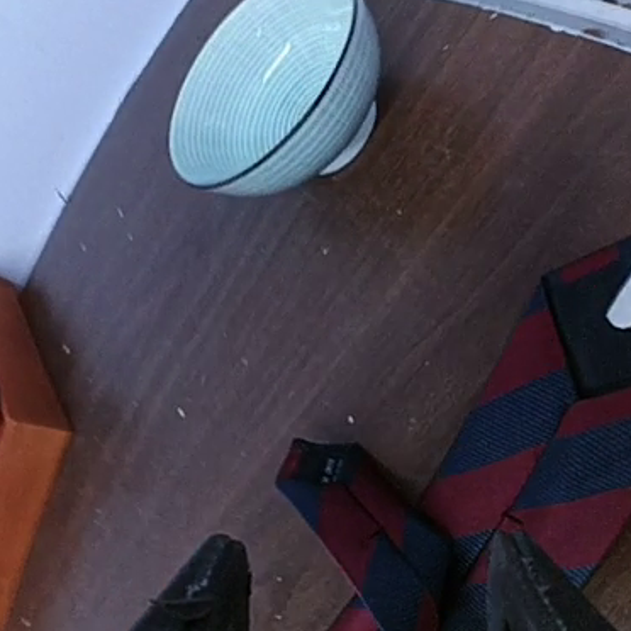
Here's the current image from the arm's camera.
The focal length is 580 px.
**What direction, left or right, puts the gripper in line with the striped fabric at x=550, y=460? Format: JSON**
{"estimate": "right"}

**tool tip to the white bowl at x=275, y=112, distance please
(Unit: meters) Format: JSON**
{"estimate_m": 0.23}

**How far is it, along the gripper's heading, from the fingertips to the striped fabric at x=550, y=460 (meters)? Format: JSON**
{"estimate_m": 0.06}

